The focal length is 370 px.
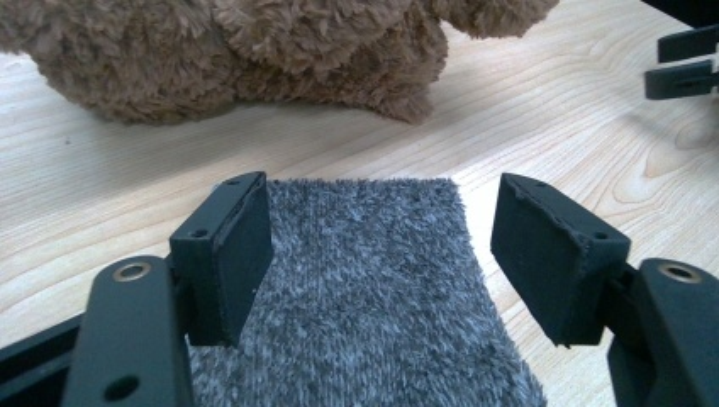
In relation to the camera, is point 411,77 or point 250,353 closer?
point 250,353

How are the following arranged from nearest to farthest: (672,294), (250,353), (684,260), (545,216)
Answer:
1. (672,294)
2. (545,216)
3. (250,353)
4. (684,260)

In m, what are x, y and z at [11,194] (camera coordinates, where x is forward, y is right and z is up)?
(0.196, -0.187, 0.005)

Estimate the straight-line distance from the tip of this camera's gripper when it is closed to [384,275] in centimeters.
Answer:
8.4

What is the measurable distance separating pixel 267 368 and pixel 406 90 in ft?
0.625

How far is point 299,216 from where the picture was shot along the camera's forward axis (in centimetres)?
19.0

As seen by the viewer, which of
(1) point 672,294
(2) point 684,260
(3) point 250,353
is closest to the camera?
(1) point 672,294

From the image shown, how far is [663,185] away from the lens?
0.265 m

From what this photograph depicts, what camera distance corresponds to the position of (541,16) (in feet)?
0.723

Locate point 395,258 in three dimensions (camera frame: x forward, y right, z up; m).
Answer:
(0.187, 0.018, -0.028)

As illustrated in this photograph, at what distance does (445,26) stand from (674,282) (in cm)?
35.2

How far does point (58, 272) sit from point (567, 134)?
336 millimetres

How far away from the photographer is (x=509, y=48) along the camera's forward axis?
35.1cm

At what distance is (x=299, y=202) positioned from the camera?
193 millimetres

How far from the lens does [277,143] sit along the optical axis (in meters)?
0.242

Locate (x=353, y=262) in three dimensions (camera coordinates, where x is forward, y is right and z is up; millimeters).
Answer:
(181, -3, -29)

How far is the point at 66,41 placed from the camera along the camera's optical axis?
0.164 m

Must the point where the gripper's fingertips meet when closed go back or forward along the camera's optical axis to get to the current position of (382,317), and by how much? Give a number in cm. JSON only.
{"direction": "forward", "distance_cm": 6.2}

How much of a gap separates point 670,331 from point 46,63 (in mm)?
249

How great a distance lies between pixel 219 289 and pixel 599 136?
0.313 metres

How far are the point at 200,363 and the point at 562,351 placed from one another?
0.171 m

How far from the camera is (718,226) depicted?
24.8cm

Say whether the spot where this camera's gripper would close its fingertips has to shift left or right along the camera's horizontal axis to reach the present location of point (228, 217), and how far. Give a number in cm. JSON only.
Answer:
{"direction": "left", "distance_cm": 3.4}

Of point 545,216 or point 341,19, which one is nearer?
point 545,216

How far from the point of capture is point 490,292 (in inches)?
7.83

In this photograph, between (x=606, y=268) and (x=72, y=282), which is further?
(x=72, y=282)

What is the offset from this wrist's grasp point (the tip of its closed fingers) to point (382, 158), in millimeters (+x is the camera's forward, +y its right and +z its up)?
(139, 10, 26)
